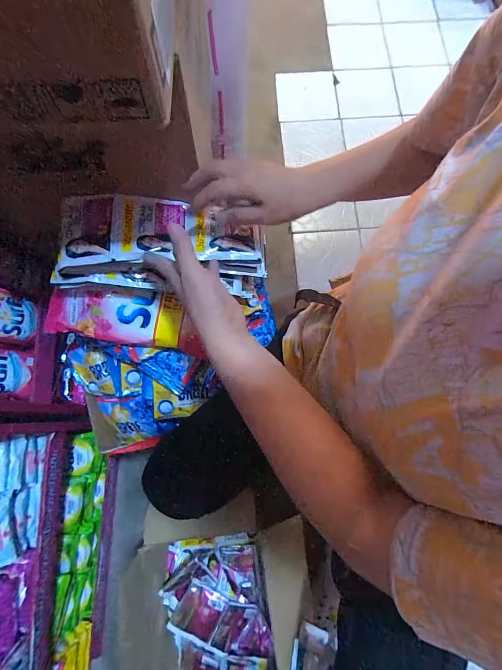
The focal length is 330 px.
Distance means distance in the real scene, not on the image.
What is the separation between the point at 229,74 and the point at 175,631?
1.14 metres

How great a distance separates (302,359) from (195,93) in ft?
2.14

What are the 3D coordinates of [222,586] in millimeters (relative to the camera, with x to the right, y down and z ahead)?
(-59, 514, 675)

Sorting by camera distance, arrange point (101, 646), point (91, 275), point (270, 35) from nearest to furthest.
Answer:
point (91, 275) → point (101, 646) → point (270, 35)

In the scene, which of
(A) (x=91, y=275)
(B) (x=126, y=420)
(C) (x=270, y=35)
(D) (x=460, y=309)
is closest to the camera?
(D) (x=460, y=309)

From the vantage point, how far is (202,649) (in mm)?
636

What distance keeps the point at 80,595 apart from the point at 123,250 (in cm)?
72.2

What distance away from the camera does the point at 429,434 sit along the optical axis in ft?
0.60

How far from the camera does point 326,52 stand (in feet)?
3.61

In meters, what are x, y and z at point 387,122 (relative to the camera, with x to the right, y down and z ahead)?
(0.441, -0.685, 1.068)

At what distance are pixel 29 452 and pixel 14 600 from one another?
0.21 meters

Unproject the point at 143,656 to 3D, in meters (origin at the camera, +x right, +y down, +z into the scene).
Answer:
(-0.242, 0.721, 0.742)

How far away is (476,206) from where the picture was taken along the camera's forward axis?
0.18 meters

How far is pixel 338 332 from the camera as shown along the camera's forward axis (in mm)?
335

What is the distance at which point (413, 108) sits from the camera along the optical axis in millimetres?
1098

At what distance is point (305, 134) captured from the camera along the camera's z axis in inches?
42.51

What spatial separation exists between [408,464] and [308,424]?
92 millimetres

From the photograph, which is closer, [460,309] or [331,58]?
[460,309]

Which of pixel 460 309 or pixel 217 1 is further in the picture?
pixel 217 1

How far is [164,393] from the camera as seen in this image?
1.783ft

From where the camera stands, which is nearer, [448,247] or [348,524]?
[448,247]

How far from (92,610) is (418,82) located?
1747mm

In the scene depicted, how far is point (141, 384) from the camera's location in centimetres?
54.8
